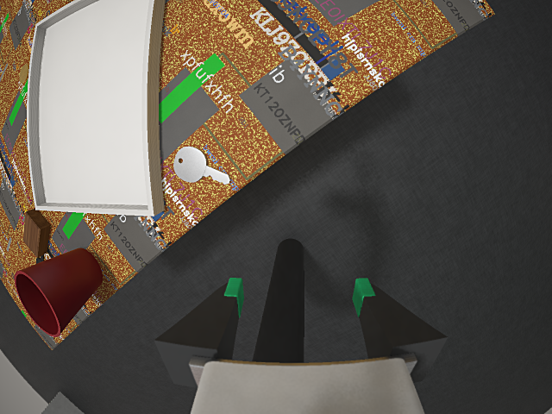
Measured in 3D, the distance from the coin at [24, 73] to the cup at [59, 288] is 263 millimetres.
Measured in 3D, the distance from the tray at [97, 109] to point [180, 304] is 960 millimetres.
Measured in 3D, the distance from the block at [36, 232] to the key at [196, 166] is 226 millimetres.
Measured in 3D, the distance from point [524, 151] to point [137, 131] is 1209 millimetres.
Measured in 3D, the distance from point [370, 254] to point [218, 242] is 525 millimetres.
